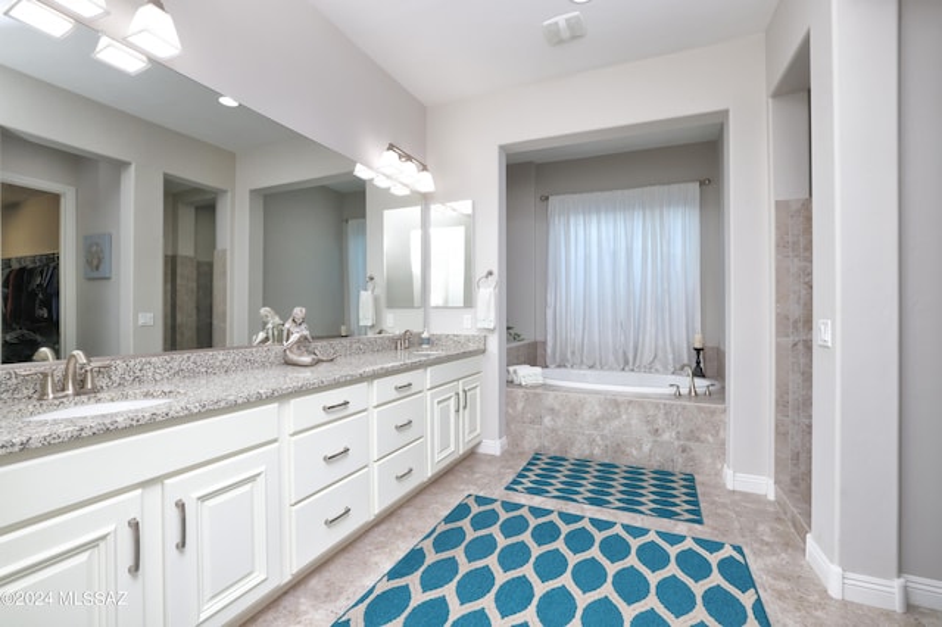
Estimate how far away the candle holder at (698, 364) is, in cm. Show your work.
Edges: (697, 347), (699, 377)
Physical size ≈ 26.7 cm
Size in the image = √((699 − 697)² + (377 − 347)²) = 30 px
Focal length ≈ 430 px
Depth = focal length × physical size / size in the image = 430 × 26.7 / 30 = 382.7 cm
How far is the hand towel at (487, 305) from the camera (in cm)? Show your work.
Edges: (486, 287), (486, 330)
Physical size ≈ 31.8 cm
Size in the image = 330 − 287 = 43 px
Depth = focal length × physical size / size in the image = 430 × 31.8 / 43 = 318.0 cm
